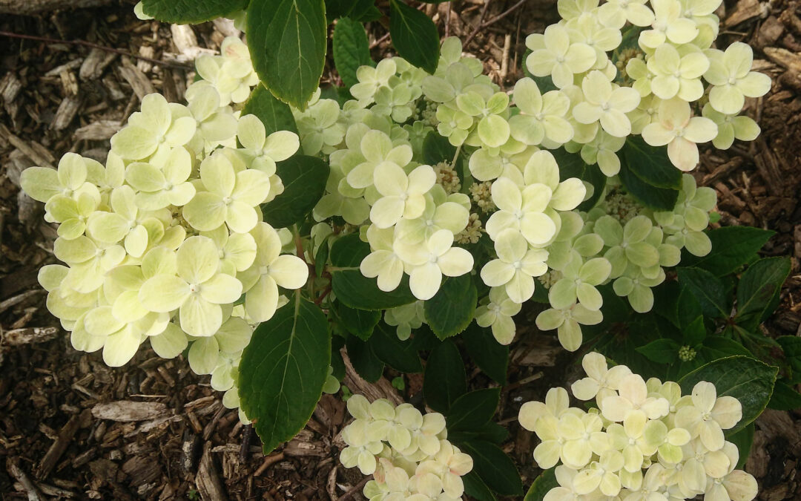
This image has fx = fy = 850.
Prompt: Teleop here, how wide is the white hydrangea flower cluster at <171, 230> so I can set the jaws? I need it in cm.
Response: 12.8 cm.

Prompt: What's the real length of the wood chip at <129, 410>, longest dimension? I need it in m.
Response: 0.053 m.

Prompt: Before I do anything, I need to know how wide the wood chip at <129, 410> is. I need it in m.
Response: 0.014 m.

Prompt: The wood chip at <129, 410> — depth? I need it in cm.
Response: 60.5 cm.

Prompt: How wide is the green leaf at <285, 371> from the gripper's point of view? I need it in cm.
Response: 4.0 cm.

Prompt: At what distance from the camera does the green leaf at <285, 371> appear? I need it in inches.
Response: 15.8 in.

